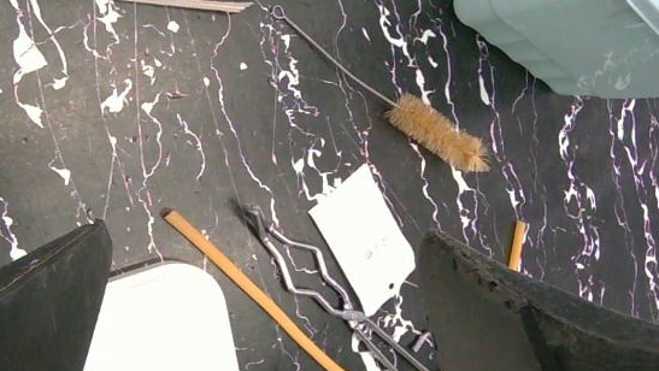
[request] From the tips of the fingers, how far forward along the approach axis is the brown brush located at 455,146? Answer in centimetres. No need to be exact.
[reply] Something like 18 centimetres.
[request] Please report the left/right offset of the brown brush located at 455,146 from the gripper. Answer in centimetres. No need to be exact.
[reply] Looks like 14 centimetres to the right.
